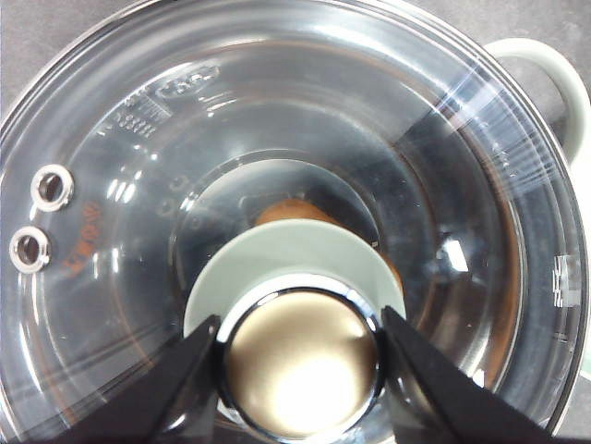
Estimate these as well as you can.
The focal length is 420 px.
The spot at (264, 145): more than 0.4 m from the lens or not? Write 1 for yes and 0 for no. 0
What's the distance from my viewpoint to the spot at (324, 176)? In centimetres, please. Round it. Its depth is about 26 cm.
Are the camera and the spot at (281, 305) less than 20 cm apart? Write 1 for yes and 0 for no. 1
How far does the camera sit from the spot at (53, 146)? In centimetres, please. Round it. 16 cm from the camera.
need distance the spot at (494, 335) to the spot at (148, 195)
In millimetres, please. About 190 mm.
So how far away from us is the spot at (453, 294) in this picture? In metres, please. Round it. 0.24 m, roughly.
